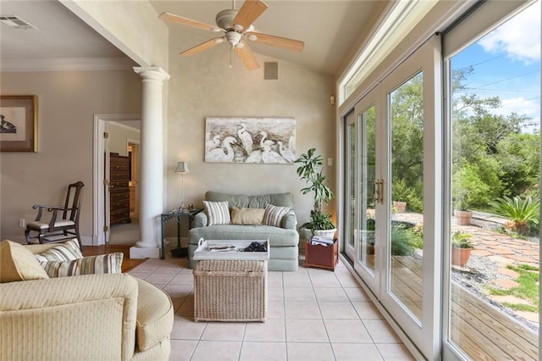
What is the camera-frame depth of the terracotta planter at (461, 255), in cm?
163.6
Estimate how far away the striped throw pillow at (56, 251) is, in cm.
173.6
